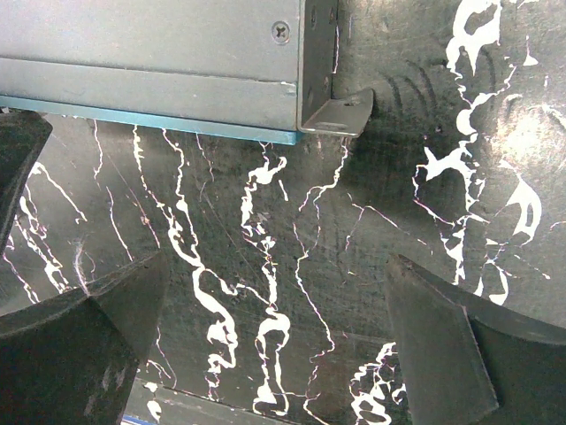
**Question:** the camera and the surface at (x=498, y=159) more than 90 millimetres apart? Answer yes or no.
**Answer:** yes

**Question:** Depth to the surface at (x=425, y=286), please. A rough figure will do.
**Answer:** 10 centimetres

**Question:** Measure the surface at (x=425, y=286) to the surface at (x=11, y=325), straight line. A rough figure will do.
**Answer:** 10 centimetres

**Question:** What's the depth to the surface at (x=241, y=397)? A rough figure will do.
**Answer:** 29 centimetres

